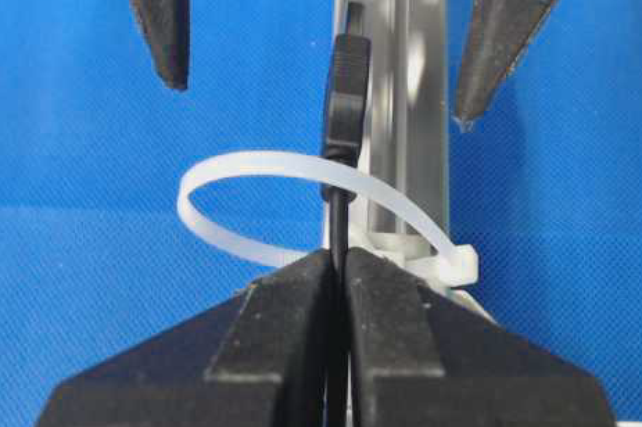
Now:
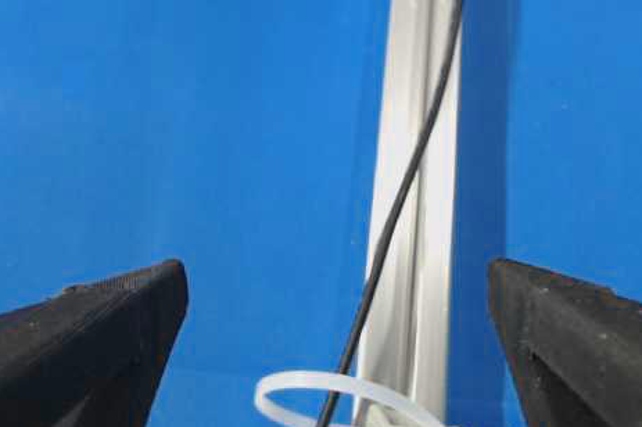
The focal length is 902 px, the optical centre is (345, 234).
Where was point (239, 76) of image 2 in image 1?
out of view
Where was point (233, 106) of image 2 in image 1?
out of view
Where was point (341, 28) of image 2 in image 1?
out of view
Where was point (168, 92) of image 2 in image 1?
out of view
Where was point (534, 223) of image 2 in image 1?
hidden
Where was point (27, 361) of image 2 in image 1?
on the gripper
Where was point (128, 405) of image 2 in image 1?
on the gripper
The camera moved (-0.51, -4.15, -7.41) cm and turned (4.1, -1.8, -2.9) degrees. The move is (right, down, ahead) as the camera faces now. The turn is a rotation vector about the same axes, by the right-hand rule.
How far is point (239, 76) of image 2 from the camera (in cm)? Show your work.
Match in image 1: out of view, so can't triangulate
Depth ~ 38.4 cm
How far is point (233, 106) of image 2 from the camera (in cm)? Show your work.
Match in image 1: out of view, so can't triangulate
Depth ~ 37.8 cm
